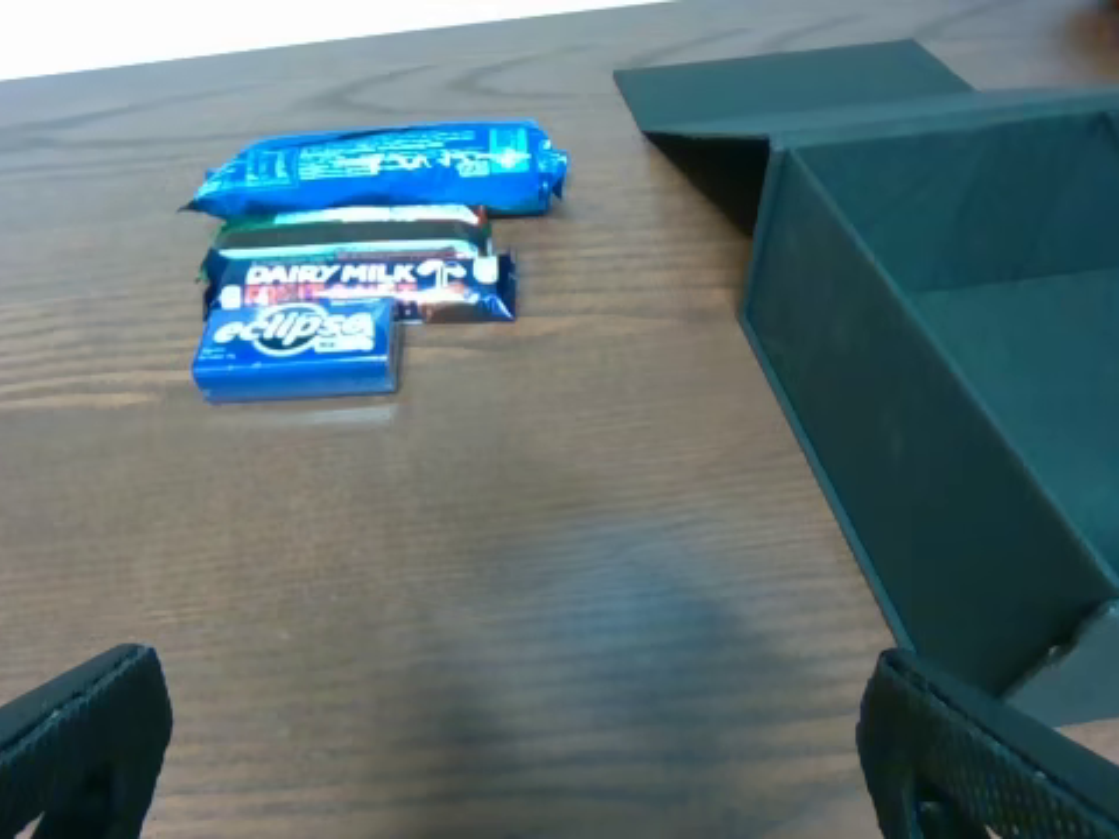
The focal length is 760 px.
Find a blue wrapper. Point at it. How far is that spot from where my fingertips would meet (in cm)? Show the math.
Where the fingertips would meet: pixel (498, 687), depth ≈ 9.5 cm
Blue wrapper: pixel (483, 164), depth ≈ 35.3 cm
Forward = object depth - fingertip depth = 35.3 - 9.5 = 25.8 cm
Right of the fingertips ≈ -1.0 cm
Down from the fingertips ≈ -15.3 cm
Straight-line distance = sqrt(forward^2 + right^2 + down^2) = sqrt(25.8^2 + (-1.0)^2 + (-15.3)^2) = 30.0 cm
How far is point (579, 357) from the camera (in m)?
0.316
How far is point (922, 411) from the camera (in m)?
0.204
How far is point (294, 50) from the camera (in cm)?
54.4
